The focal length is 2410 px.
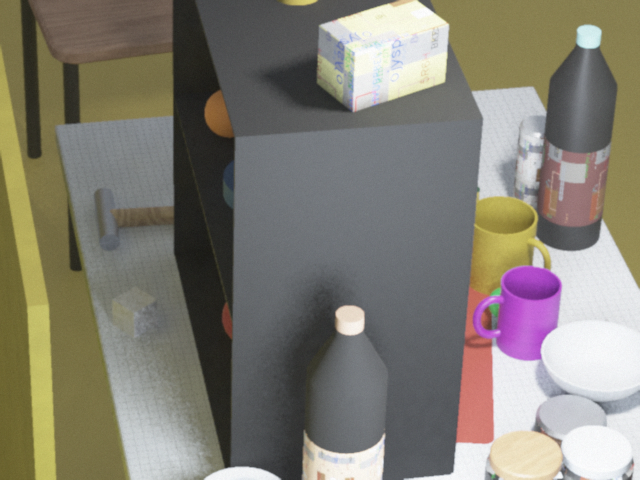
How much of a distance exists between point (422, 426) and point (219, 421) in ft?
0.859

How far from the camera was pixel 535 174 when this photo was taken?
321.6 centimetres

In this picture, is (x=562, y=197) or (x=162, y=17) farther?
(x=162, y=17)

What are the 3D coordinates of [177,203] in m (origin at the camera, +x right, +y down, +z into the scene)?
(-0.184, -0.047, 3.114)

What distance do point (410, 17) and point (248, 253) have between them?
0.305 metres

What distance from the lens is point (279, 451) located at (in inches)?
108.15

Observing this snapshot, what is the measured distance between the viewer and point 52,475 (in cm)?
240.1

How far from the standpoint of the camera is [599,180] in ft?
10.319

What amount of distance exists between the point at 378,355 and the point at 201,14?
43.9 cm

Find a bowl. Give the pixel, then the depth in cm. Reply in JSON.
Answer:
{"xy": [594, 359], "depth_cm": 299.7}

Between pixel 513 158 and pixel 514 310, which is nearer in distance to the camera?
pixel 514 310

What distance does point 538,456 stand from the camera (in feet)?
8.707

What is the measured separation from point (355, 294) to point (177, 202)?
1.759 ft

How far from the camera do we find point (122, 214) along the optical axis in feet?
10.475

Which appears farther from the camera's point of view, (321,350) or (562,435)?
(562,435)

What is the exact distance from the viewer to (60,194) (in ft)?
14.811

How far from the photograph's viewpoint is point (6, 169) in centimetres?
246.7

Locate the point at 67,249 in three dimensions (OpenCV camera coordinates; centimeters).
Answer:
(-45.8, 1.7, 437.0)
